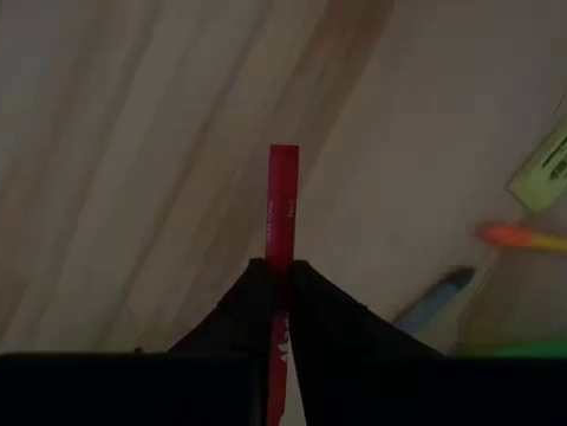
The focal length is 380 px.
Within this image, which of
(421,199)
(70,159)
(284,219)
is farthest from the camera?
(421,199)

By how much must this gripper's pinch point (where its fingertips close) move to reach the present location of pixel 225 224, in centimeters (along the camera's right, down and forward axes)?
(-2.7, -1.5, 6.3)

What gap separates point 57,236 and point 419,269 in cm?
17.1

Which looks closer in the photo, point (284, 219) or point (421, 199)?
point (284, 219)

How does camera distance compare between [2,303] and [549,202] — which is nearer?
[2,303]

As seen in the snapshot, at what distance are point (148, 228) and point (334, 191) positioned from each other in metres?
0.087

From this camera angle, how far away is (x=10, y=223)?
6.01 inches

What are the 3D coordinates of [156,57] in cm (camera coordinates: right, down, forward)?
(-5.3, -6.5, 15.5)

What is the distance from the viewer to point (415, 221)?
0.629ft

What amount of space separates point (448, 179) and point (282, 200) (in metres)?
0.122

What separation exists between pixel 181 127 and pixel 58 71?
54 millimetres

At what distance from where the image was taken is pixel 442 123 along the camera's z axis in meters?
0.187

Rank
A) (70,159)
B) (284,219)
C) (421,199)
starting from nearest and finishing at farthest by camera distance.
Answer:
(284,219)
(70,159)
(421,199)

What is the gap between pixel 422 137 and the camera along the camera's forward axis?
186 mm

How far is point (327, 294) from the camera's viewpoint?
8.4 cm

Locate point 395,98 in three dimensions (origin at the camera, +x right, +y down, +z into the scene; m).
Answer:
(0.051, -0.052, 0.180)

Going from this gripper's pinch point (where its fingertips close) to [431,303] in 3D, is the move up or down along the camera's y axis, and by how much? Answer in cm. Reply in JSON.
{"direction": "down", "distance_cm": 2.5}

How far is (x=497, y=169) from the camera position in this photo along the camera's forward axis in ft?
0.645

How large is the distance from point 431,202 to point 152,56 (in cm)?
14.4

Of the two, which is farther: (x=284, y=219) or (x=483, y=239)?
(x=483, y=239)

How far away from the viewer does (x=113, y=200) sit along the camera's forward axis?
0.161 m

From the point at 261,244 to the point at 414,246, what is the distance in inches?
2.99

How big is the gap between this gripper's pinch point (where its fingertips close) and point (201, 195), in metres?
0.075

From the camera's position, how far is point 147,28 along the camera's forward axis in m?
0.153

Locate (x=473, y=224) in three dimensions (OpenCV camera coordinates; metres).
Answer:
(0.094, 0.006, 0.199)

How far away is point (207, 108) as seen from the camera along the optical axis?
0.163m

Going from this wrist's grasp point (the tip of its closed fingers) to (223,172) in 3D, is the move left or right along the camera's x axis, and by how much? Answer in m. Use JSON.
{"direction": "left", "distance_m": 0.027}
